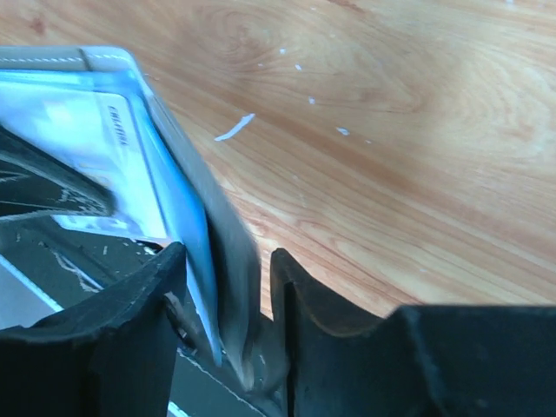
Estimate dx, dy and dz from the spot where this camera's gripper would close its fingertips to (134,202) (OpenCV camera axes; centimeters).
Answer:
(-4.3, -2.0, 1.0)

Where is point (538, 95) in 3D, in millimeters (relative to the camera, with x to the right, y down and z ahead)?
(120, -52, 184)

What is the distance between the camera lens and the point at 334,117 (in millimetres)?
220

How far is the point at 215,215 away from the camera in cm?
13.0

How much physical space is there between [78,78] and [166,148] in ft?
0.116

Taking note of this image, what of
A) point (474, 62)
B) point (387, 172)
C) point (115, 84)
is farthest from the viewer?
point (387, 172)

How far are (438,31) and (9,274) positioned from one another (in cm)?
44.3

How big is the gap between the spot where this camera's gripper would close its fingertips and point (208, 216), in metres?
0.022

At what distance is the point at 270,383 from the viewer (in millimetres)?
273

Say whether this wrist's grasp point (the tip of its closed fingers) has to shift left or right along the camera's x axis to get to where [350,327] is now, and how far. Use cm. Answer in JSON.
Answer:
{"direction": "right", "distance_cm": 3.4}

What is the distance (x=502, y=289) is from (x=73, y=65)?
0.223 metres

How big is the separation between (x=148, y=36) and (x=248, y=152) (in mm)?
113

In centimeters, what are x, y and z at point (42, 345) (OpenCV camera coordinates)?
(-2.9, 1.7, 4.3)

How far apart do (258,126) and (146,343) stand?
173 millimetres

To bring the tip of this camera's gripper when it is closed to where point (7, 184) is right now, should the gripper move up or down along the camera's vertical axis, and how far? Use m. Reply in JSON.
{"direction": "up", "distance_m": 0.027}

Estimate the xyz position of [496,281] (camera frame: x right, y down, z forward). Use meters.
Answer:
(0.114, 0.038, 0.206)

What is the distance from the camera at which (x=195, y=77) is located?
0.249 meters

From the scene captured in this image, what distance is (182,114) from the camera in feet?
0.849

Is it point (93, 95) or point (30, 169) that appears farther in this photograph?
point (30, 169)

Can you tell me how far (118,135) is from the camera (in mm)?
128

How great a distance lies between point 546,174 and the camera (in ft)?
0.621

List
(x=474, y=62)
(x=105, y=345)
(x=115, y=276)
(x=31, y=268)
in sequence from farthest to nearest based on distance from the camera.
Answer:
(x=31, y=268) > (x=115, y=276) > (x=474, y=62) > (x=105, y=345)

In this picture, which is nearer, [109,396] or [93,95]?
[109,396]

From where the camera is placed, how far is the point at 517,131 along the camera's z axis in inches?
7.47

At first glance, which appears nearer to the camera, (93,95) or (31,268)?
(93,95)

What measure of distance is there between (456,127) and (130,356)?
18.7 cm

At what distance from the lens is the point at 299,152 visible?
0.762 feet
